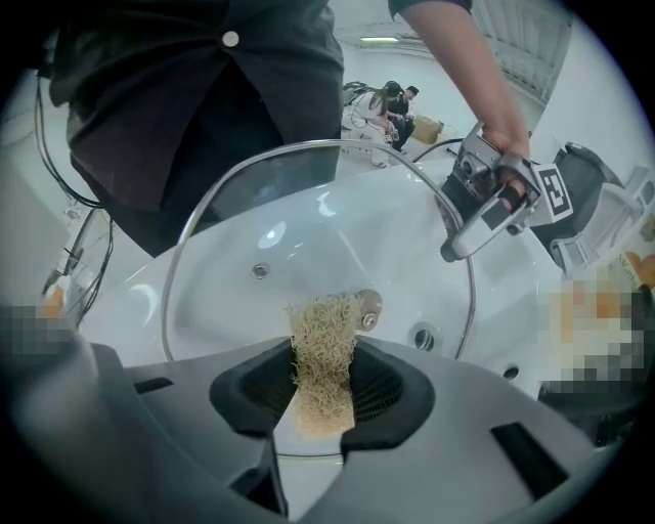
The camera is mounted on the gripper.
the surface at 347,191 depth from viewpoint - 16 cm
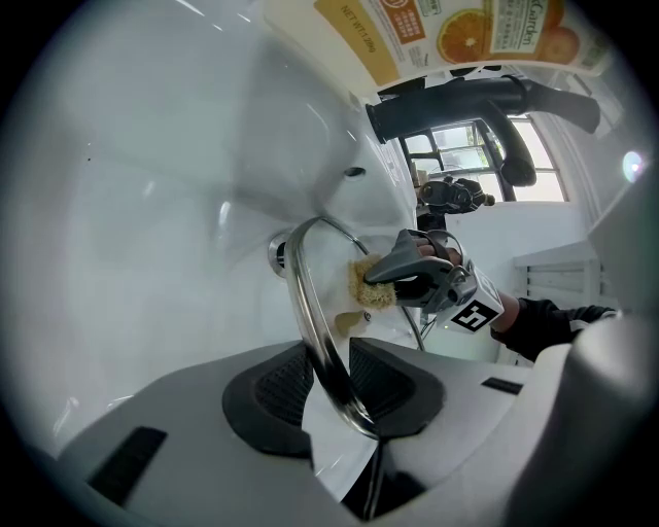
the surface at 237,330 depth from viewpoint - 13 cm
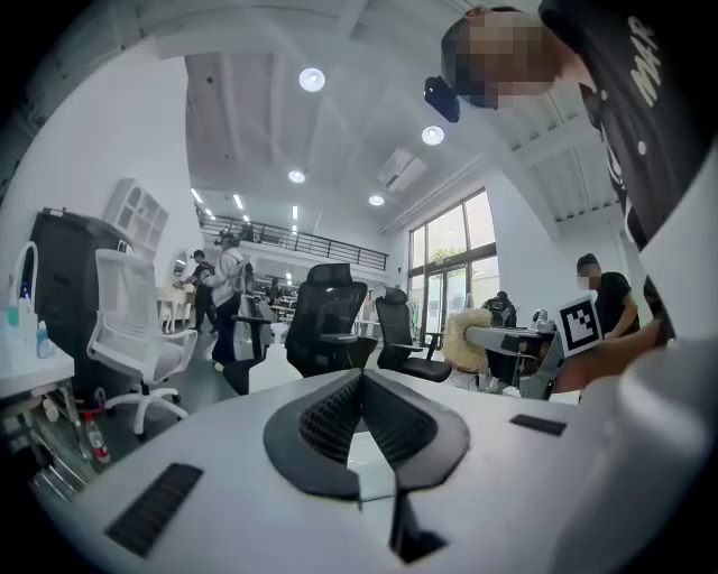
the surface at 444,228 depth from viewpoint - 492 cm
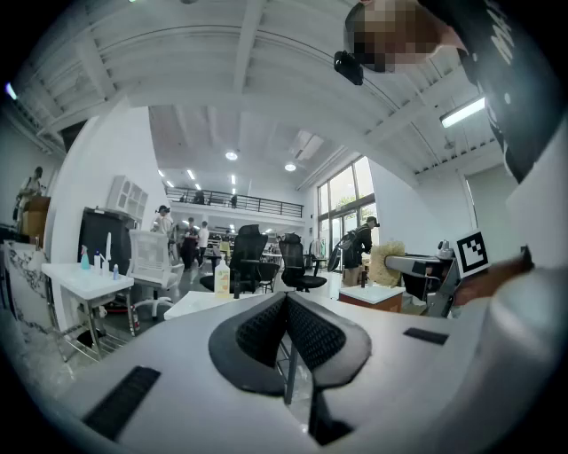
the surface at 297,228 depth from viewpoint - 716 cm
